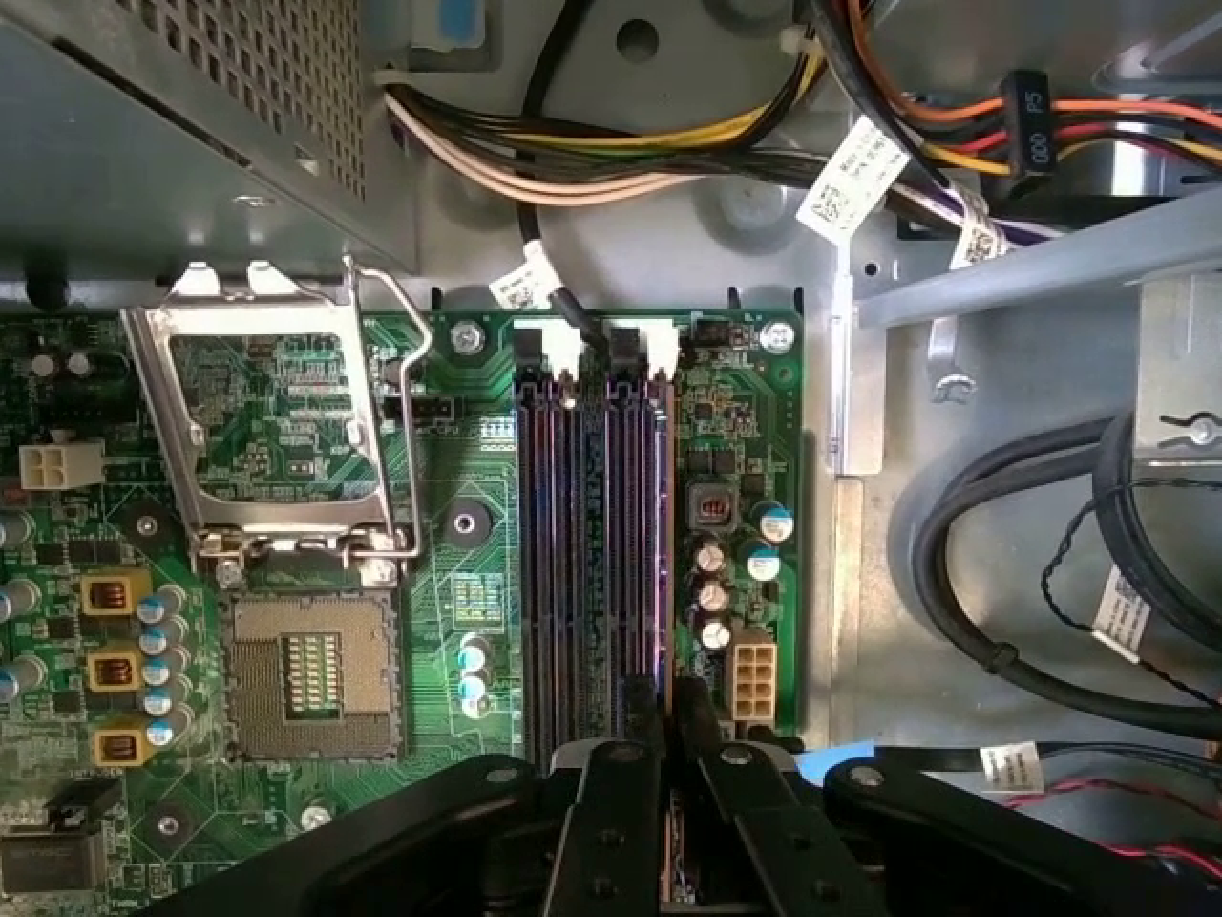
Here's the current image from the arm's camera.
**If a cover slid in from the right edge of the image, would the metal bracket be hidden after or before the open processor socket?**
Before.

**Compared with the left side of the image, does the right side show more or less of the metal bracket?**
More.

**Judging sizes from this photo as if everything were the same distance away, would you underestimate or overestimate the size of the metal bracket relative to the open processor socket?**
Overestimate.

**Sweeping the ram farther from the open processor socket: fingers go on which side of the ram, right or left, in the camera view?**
Left.

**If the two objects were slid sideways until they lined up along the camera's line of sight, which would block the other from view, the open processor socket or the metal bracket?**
The metal bracket.

